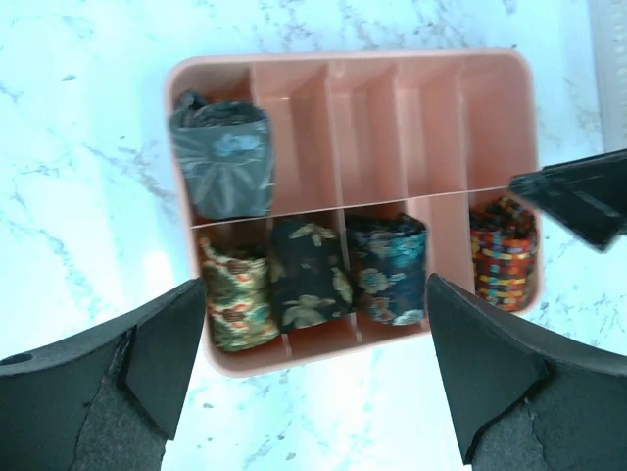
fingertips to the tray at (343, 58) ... 208 mm
